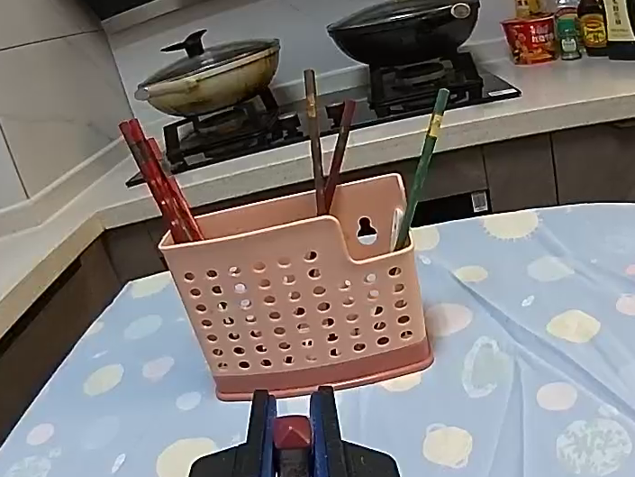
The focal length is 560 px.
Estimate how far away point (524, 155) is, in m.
0.84
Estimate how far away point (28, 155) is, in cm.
100.1
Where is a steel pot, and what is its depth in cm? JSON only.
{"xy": [409, 28], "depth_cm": 94.7}
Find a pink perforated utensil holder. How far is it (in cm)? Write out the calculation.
Position in the image: (294, 297)
Edges: (187, 314), (416, 271)
Size in pixels = √((416 − 187)² + (314 − 271)²) = 233 px
True size ≈ 17.9 cm
Depth = focal length × true size / size in pixels = 560 × 17.9 / 233 = 43.0 cm
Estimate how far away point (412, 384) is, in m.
0.42
